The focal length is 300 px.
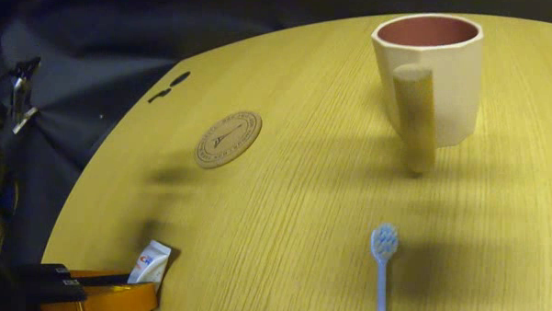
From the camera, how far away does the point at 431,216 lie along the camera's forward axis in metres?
0.17

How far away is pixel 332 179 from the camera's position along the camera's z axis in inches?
9.35

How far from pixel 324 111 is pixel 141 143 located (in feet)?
1.15

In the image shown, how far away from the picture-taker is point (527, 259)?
11.9cm

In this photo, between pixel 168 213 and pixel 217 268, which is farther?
pixel 168 213

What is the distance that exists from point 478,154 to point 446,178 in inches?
1.51

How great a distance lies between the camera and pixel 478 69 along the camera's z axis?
0.17m

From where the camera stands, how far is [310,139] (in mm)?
286

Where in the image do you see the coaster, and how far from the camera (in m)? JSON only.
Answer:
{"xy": [229, 140], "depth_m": 0.351}

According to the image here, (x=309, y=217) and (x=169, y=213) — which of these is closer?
(x=309, y=217)

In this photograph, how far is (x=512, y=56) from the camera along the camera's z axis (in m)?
0.26

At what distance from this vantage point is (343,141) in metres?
0.26

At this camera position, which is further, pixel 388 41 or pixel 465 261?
pixel 388 41

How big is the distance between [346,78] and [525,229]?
27.1 centimetres

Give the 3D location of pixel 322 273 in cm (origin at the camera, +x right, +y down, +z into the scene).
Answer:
(2.9, 9.0, 18.4)

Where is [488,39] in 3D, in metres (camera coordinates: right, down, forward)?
(0.260, -0.200, 0.299)

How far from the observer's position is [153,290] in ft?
0.77

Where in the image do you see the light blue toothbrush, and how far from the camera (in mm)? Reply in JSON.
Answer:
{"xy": [383, 283], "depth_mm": 149}

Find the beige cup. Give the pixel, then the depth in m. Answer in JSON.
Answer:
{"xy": [442, 85], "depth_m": 0.170}

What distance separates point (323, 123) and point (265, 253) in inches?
6.05
